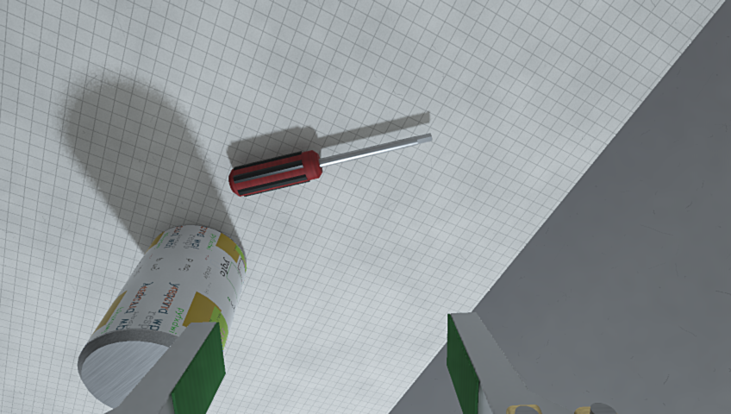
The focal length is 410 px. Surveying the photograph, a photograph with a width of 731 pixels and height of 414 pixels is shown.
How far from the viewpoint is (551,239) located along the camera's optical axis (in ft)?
2.564

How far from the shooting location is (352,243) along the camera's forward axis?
327mm

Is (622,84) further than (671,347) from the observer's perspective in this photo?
No

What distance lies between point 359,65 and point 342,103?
27 mm

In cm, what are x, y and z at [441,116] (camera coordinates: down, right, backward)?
(-6.1, 5.2, -27.9)

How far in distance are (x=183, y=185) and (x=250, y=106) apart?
0.078 m

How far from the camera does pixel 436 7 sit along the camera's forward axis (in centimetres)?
24.4

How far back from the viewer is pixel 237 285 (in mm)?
296

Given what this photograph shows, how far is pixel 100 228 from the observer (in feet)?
1.000

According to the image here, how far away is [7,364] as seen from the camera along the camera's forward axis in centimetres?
36.9

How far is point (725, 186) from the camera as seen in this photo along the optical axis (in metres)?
0.531

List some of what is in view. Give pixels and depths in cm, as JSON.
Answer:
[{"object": "screwdriver", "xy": [302, 166], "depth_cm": 26.9}, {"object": "can", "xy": [163, 307], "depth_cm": 23.2}]

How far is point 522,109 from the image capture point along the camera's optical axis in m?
0.280

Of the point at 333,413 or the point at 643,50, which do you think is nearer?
the point at 643,50

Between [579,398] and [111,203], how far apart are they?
65.9 cm

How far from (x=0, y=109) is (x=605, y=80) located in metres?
0.390

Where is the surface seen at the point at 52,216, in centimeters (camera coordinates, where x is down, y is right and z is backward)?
(0.7, -22.7, -29.7)

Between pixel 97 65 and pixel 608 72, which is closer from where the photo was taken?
pixel 97 65
